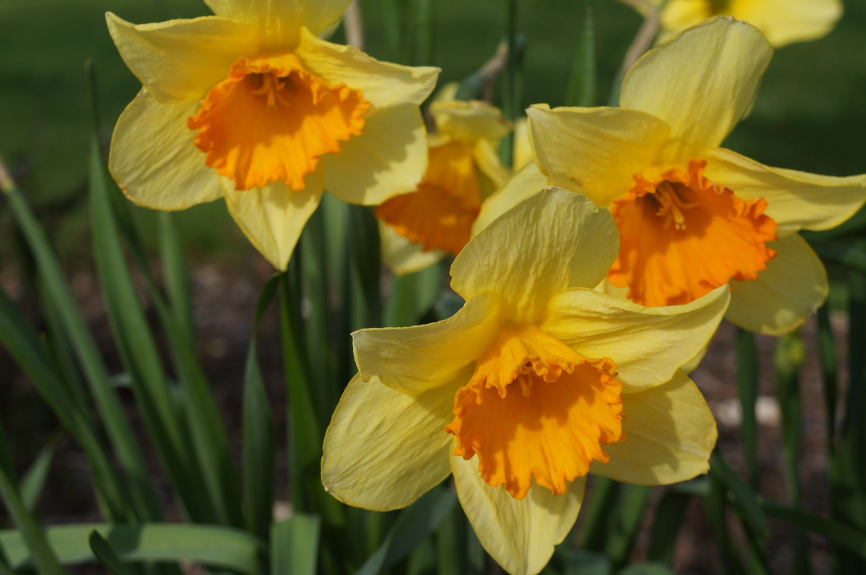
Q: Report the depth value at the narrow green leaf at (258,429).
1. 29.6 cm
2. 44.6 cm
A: 1.
